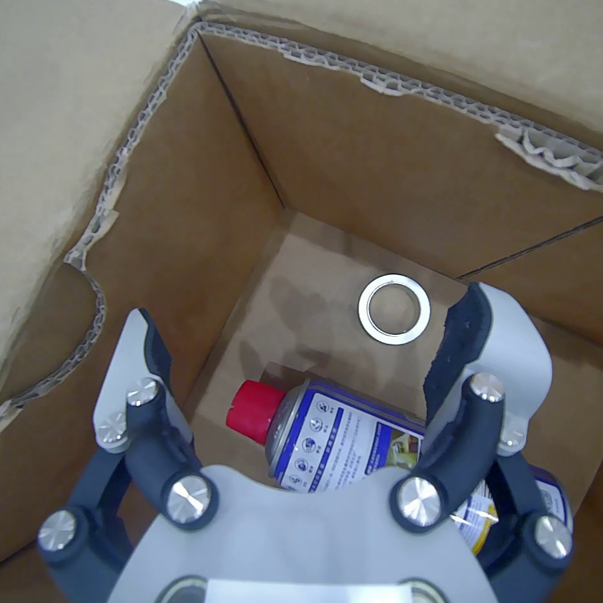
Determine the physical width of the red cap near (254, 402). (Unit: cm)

About 2.7 centimeters.

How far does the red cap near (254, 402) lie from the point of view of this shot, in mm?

Somewhere near 182 millimeters.

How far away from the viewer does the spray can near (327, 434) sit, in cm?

15.9 centimeters.

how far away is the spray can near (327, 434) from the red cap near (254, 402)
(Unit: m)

Around 0.050 meters, point to point.

